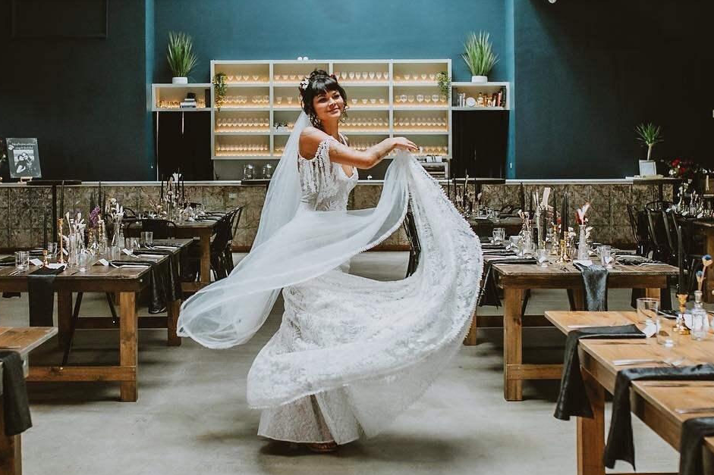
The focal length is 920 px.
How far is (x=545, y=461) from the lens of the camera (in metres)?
4.05

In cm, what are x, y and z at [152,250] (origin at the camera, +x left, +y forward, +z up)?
(141, 626, -9)

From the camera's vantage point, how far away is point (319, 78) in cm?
436

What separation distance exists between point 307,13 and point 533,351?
941cm

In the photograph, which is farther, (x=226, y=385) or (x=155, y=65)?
(x=155, y=65)

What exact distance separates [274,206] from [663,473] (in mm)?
2264

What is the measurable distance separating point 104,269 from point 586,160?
34.7ft

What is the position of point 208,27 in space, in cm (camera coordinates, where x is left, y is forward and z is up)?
(237, 1457, 335)

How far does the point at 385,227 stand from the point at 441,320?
65cm

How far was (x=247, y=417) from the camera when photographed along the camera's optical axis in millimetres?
4821

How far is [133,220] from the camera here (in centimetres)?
875

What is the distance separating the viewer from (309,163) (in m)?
4.36

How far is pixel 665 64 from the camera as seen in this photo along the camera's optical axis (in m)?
14.6

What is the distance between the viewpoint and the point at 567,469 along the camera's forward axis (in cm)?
393

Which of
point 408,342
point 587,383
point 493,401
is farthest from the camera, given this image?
point 493,401

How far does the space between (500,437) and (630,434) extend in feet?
6.08

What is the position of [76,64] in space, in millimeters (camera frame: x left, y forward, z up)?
(4413, 14300, 2731)

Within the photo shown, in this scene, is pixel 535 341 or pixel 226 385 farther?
pixel 535 341

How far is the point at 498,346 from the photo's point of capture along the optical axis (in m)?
6.75

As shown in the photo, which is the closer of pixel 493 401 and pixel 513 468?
pixel 513 468

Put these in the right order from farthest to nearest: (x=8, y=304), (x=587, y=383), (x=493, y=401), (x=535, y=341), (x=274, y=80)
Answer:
(x=274, y=80) > (x=8, y=304) > (x=535, y=341) > (x=493, y=401) > (x=587, y=383)

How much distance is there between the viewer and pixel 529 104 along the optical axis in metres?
14.3

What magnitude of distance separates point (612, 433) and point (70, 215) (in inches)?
185
